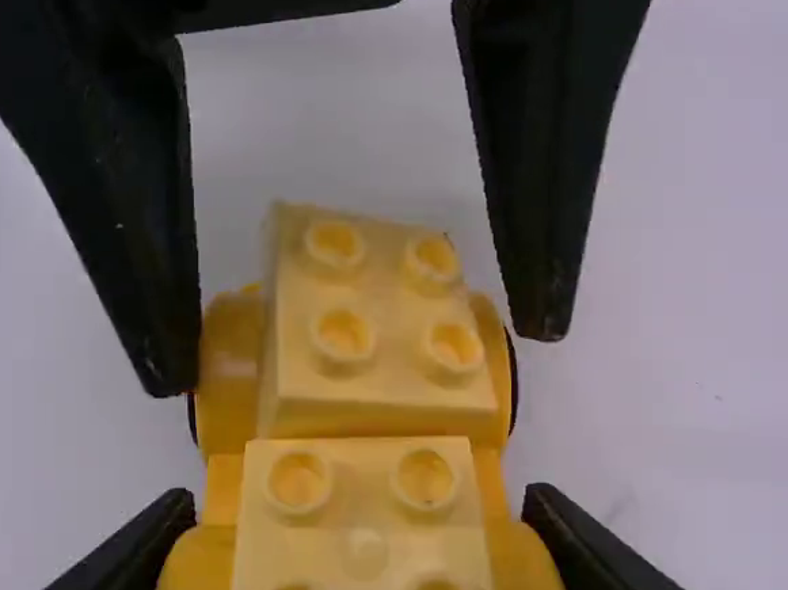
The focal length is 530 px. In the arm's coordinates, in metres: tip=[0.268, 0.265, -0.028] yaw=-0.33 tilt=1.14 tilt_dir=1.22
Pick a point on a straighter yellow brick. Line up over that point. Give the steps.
Straighter yellow brick: pixel (362, 535)
Going straight down, the gripper lands at: (364, 517)
Offset right in the picture ≈ -0.002 m
Offset up in the picture ≈ -0.011 m
Picture right, in the arm's axes = (cos(yaw), sin(yaw)) = (cos(-0.33), sin(-0.33)) = (0.946, -0.324)
Picture up, in the arm's axes = (-sin(yaw), cos(yaw)) = (0.324, 0.946)
Move = offset right · picture right + offset up · picture up = -0.002 · (0.946, -0.324) + (-0.011) · (0.324, 0.946) = (-0.005, -0.010) m
Goal = tip + move = (0.268, 0.265) + (-0.005, -0.010) = (0.263, 0.255) m
Distance to move = √((-0.005)² + (-0.010)²) = 0.011 m
Lined up before moving (within 0.02 m)? 0.011 < 0.02, so yes
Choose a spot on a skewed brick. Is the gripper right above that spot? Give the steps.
Skewed brick: pixel (373, 318)
Going straight down, the gripper lands at: (364, 517)
Offset right in the picture ≈ -0.001 m
Offset up in the picture ≈ 0.018 m
Picture right, in the arm's axes = (cos(yaw), sin(yaw)) = (cos(-0.33), sin(-0.33)) = (0.946, -0.324)
Picture up, in the arm's axes = (-sin(yaw), cos(yaw)) = (0.324, 0.946)
Move = offset right · picture right + offset up · picture up = -0.001 · (0.946, -0.324) + 0.018 · (0.324, 0.946) = (0.005, 0.017) m
Goal = tip + move = (0.268, 0.265) + (0.005, 0.017) = (0.273, 0.282) m
Distance to move = √(0.005² + 0.017²) = 0.018 m
Lined up (within 0.02 m)? 0.018 < 0.02, so yes
